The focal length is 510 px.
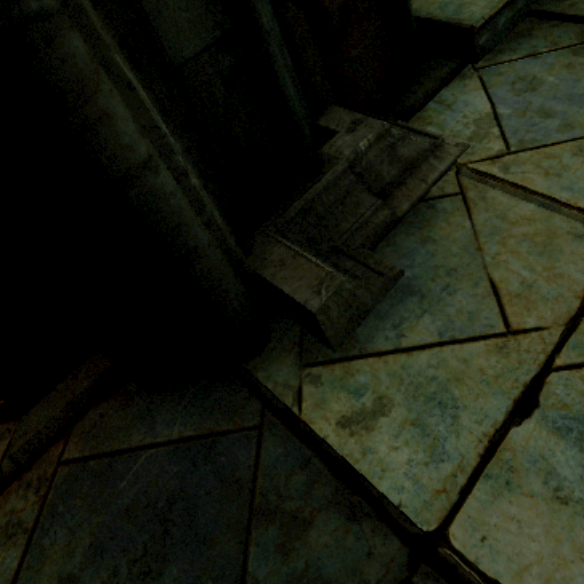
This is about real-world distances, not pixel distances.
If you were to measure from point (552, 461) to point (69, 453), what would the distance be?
1.18 meters

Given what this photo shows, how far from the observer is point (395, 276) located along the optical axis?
1371 millimetres

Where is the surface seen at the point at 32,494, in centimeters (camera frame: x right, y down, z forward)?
(-64, 49, 146)

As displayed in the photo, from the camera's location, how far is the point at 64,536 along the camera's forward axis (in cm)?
137

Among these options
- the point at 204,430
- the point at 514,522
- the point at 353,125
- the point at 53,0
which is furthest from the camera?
the point at 353,125

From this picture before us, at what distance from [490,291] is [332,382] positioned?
46cm

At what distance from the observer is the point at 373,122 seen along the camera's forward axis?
1.53 meters

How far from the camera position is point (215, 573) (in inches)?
47.2

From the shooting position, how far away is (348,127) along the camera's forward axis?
156 cm

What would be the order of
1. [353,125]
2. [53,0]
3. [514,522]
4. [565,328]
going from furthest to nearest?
[353,125], [565,328], [514,522], [53,0]

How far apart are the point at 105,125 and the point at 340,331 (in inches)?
29.0

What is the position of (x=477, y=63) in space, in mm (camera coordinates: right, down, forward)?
(722, -887, 1816)

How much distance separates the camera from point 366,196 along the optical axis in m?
1.51

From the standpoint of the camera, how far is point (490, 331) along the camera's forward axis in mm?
1227

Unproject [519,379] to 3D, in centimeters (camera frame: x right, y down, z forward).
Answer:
(51, 18, 114)

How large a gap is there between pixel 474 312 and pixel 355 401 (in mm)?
364

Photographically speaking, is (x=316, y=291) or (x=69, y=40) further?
(x=316, y=291)

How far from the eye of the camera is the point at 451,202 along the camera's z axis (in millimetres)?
1487

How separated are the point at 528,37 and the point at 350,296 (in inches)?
54.8

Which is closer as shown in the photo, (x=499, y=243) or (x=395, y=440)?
(x=395, y=440)

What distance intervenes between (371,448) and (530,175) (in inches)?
35.2

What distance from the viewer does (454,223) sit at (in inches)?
56.7

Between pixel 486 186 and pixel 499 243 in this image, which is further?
pixel 486 186
